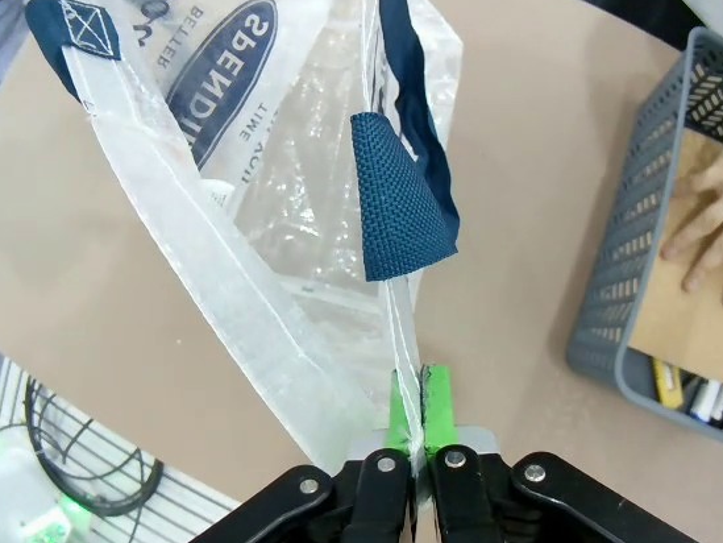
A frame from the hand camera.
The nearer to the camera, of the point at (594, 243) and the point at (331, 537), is the point at (331, 537).
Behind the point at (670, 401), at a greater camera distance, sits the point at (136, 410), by 57 millimeters.
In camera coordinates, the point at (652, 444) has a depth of 366 millimeters.
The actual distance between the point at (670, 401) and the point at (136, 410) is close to 505 millimeters.
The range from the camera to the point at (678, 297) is 356 millimeters.
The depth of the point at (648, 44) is 390 millimeters.
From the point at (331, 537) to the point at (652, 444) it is 402 millimeters.
